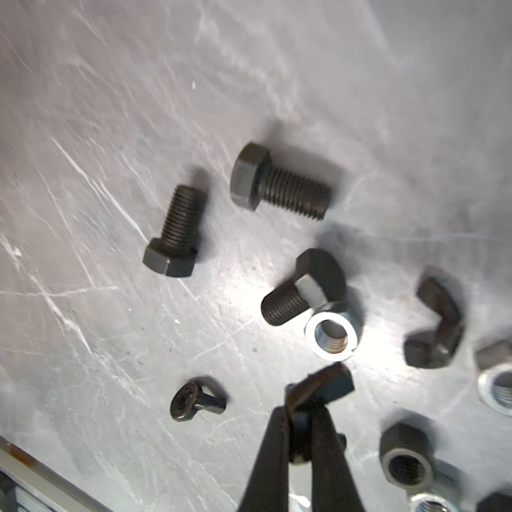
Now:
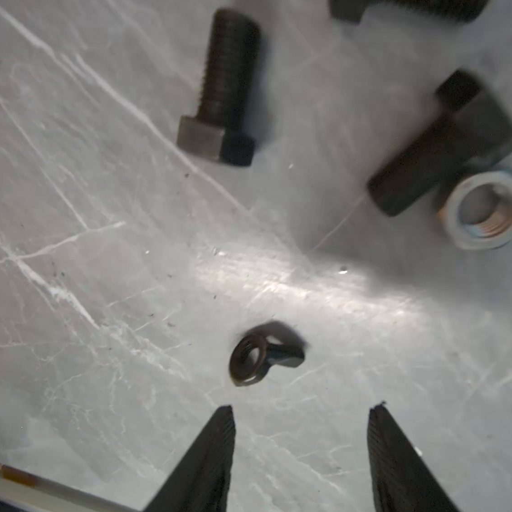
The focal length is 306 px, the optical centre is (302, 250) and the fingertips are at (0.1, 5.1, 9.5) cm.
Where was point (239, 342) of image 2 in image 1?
[182, 387]
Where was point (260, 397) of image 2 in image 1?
[196, 431]
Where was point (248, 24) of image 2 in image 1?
[195, 196]
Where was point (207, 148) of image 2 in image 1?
[160, 268]
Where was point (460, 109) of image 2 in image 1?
[298, 280]
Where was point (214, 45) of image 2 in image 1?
[172, 207]
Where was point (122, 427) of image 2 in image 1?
[99, 433]
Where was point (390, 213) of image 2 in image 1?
[273, 324]
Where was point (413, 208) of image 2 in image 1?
[289, 323]
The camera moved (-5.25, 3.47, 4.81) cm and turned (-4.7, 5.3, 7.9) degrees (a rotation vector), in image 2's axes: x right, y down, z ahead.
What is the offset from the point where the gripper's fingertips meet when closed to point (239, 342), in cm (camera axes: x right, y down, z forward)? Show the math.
In image 1: (182, 387)
Lens distortion: small
Without the rotation = (182, 387) rotated by (4.7, -5.3, -7.9) degrees = (172, 379)
Shift in x = 172 - 239 = -67 px
Pixels from centre = 172 - 302 = -130 px
Depth = (focal length * move right - pixels from centre * move ahead) / shift = (306 * (-5.25) - (-130) * 4.81) / (-67) = (-1606.5 - (-625.3)) / (-67) = -981.2 / (-67) = 14.6 cm
Right of the camera ≈ -3.0 cm
Down from the camera ≈ 4.1 cm
From the fingertips = (right, down, depth) - fingertips = (-3.0, 4.1, 14.6) - (0.1, 5.1, 9.5) = (-3.1, -1.0, 5.1) cm
Between the fingers? no
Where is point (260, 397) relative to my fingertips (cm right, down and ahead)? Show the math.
In image 1: (196, 431)
Lens distortion: small
Without the rotation = (196, 431) rotated by (4.7, -5.3, -7.9) degrees = (193, 418)
Shift in x = 193 - 260 = -67 px
Pixels from centre = 193 - 302 = -109 px
Depth = (focal length * move right - pixels from centre * move ahead) / shift = (306 * (-5.25) - (-109) * 4.81) / (-67) = (-1606.5 - (-524.29)) / (-67) = -1082.21 / (-67) = 16.2 cm
Right of the camera ≈ -2.3 cm
Down from the camera ≈ 7.3 cm
From the fingertips = (right, down, depth) - fingertips = (-2.3, 7.3, 16.2) - (0.1, 5.1, 9.5) = (-2.4, 2.2, 6.7) cm
Between the fingers? no
